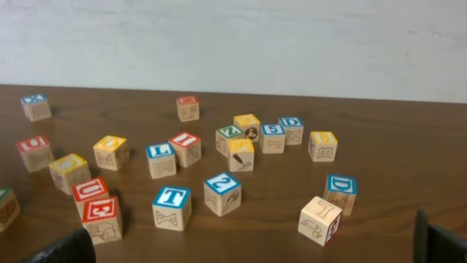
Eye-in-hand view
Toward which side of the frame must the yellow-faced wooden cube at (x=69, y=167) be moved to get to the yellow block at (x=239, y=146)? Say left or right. Right.
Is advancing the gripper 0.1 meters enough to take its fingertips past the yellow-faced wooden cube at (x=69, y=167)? Nope.
